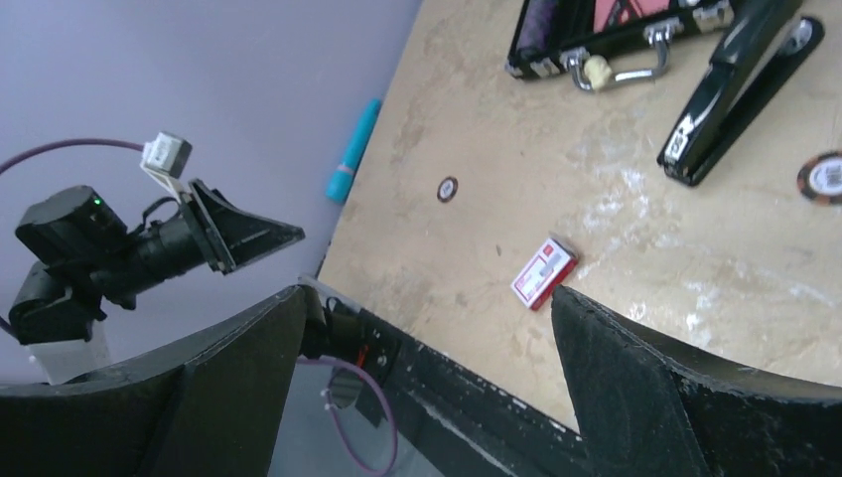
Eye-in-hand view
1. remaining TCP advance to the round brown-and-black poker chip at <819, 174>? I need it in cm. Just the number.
16.1
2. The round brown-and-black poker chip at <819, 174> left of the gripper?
no
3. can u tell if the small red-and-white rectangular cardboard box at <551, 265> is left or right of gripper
right
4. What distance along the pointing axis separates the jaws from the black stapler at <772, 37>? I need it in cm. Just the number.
24.1
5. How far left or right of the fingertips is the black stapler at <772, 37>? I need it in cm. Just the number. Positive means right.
25.5
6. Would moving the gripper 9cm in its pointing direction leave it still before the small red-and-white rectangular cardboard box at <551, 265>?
yes
